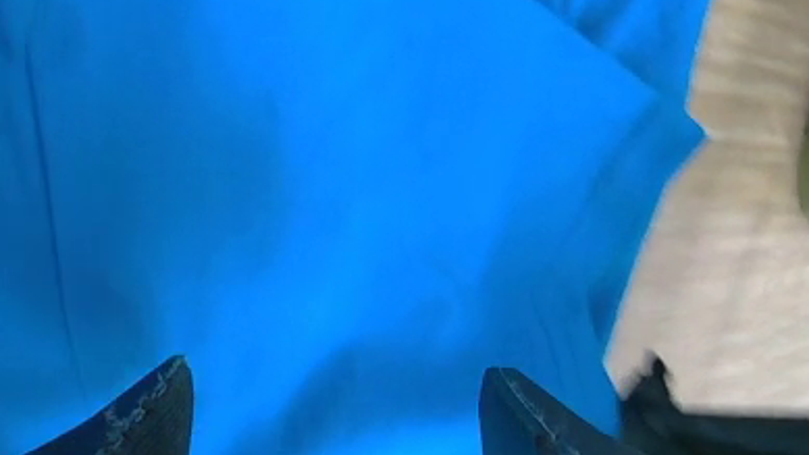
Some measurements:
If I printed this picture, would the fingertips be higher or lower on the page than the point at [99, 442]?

higher

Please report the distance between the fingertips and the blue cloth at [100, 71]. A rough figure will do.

7cm

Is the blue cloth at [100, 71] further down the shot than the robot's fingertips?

no

